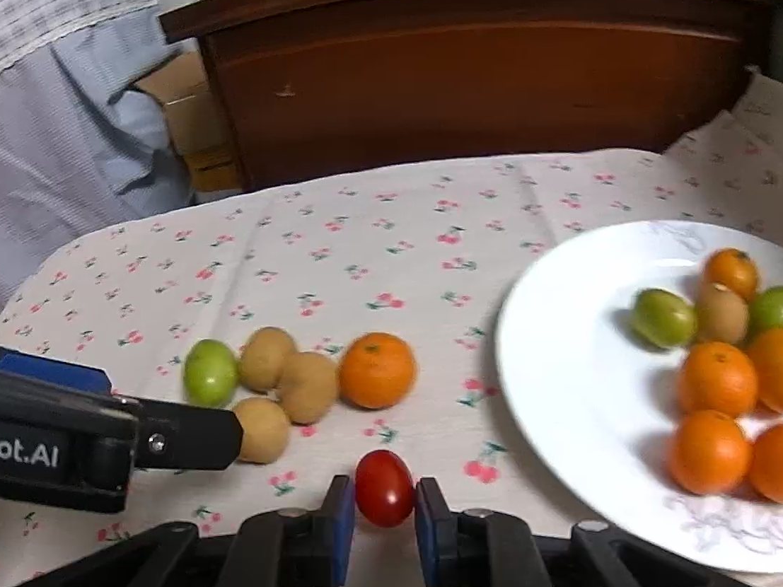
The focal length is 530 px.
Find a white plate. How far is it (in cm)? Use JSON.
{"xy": [591, 398], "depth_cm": 19.7}
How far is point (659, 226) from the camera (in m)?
0.260
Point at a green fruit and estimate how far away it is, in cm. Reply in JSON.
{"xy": [662, 315], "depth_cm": 20.0}
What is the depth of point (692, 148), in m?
0.316
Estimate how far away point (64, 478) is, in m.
0.096
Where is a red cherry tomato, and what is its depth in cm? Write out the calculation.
Pixel: (383, 481)
Opposite edges: (384, 450), (384, 527)
Size in the image = 527 - 450 = 77 px
Actual size ~ 2.3 cm
Depth = focal length * actual size / size in the image = 530 * 2.3 / 77 = 15.8 cm
